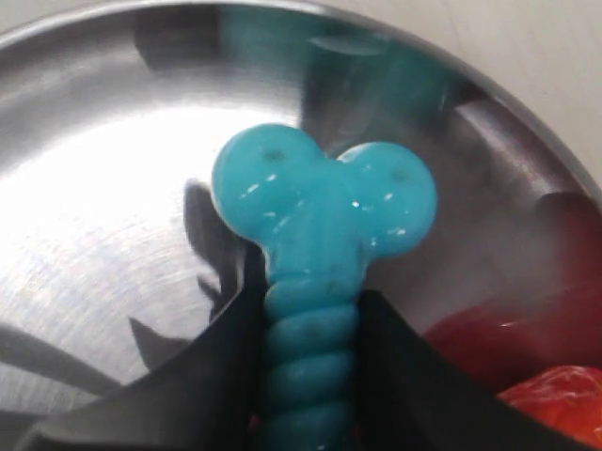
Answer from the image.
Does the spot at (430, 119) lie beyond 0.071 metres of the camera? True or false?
true
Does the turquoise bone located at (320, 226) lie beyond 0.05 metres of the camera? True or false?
true
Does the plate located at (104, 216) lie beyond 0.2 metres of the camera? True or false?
false
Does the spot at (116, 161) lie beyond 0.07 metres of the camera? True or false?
true
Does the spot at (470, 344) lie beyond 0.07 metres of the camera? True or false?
true
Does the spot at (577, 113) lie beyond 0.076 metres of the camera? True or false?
true
